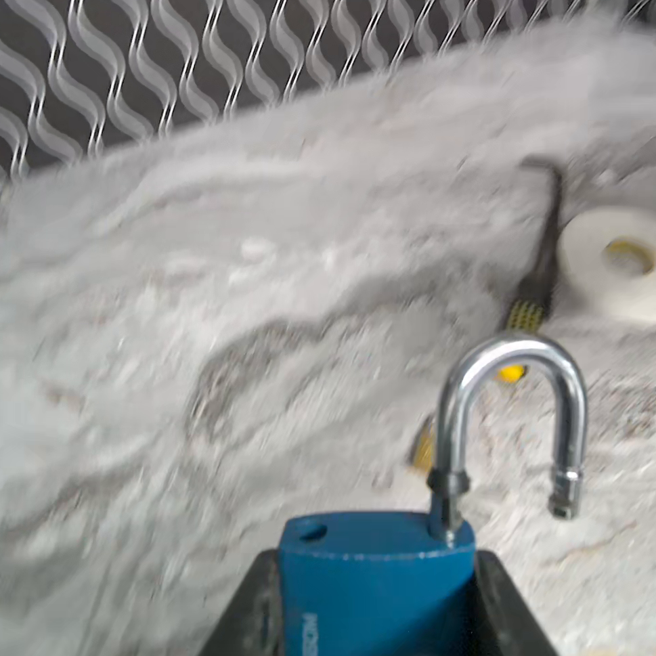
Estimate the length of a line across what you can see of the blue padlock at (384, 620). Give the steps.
True size ~ 3.3 cm
Opposite edges: (284, 620), (468, 620)
Size in the image = 468 - 284 = 184 px
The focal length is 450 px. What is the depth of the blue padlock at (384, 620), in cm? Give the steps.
Depth = focal length * true size / size in the image = 450 * 3.3 / 184 = 8.1 cm
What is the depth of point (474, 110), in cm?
55.3
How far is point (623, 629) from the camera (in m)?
0.245
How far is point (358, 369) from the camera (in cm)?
34.2
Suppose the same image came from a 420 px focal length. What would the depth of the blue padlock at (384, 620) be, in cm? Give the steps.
Depth = focal length * true size / size in the image = 420 * 3.3 / 184 = 7.5 cm
